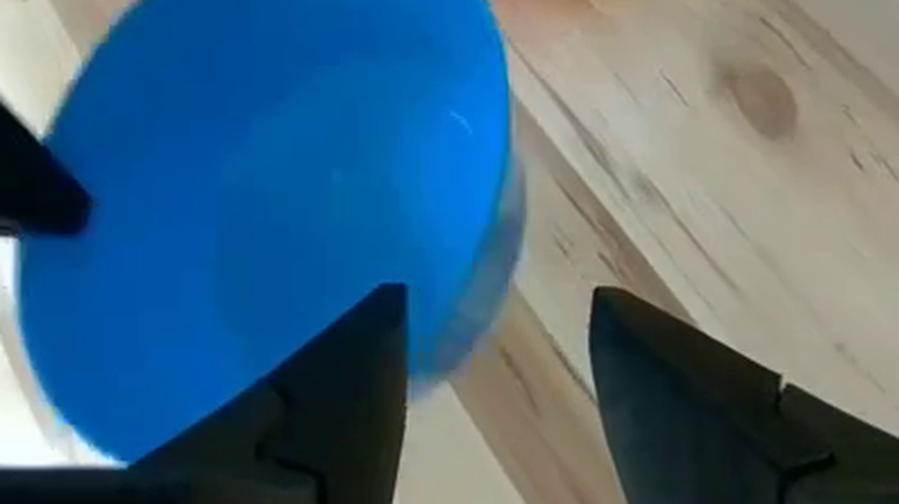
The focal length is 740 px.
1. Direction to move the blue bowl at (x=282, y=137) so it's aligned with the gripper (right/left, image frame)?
right
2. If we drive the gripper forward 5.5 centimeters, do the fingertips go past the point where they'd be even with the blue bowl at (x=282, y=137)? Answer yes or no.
no
